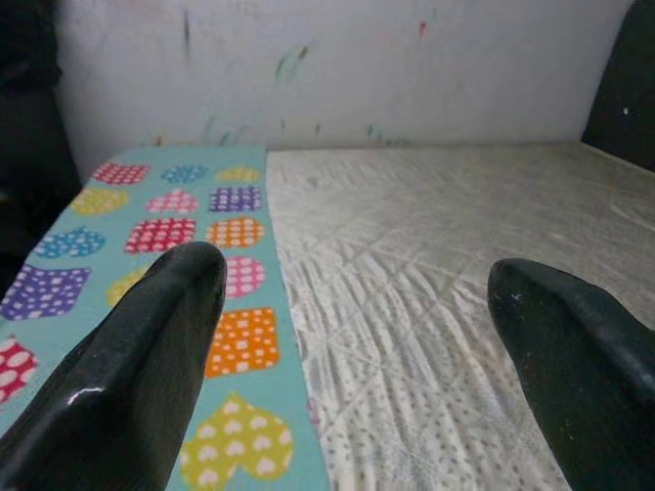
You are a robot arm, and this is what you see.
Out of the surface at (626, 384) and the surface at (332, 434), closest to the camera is the surface at (626, 384).
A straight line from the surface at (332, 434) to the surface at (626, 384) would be 48.3 cm long.
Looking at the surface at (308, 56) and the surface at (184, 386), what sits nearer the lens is the surface at (184, 386).
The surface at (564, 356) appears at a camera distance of 7.3 cm.
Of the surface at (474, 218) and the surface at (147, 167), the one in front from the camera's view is the surface at (474, 218).
